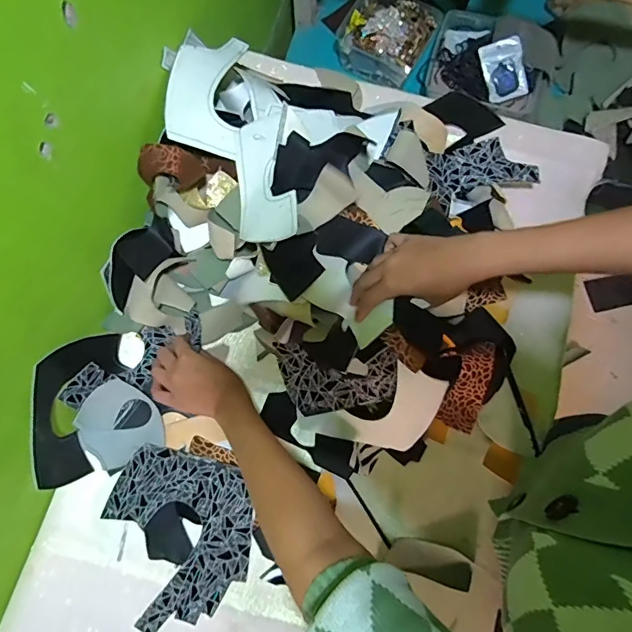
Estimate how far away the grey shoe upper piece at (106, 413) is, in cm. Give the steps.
Opposite edges: (79, 443), (156, 405)
True size ≈ 11.2 cm
Size in pixels = √((156 - 79)² + (443 - 405)²) = 86 px
Focal length ≈ 450 px
Depth = focal length × true size / size in pixels = 450 × 11.2 / 86 = 58.6 cm
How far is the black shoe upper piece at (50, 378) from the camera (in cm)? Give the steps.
Opposite edges: (78, 339), (78, 479)
True size ≈ 16.9 cm
Size in pixels = 479 - 339 = 140 px
Depth = focal length × true size / size in pixels = 450 × 16.9 / 140 = 54.3 cm
